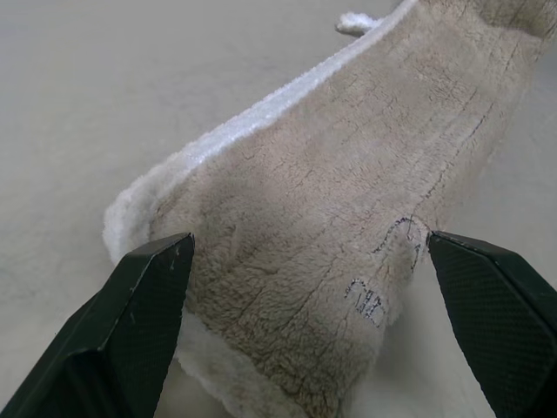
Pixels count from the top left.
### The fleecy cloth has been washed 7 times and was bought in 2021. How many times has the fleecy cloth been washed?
7 times

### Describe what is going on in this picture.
A soft, fleecy piece of fabric lies on a plain surface, stretching away towards the top right. It has some markings on one side. Two gripper fingers reach in from the lower corners, on either side of the fabric.

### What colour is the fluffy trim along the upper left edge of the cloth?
White

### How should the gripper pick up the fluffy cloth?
Pinch a fold of the soft fabric gently and lift it slowly so it doesn't slip or snag.

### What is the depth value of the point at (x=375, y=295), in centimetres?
9.9 centimeters

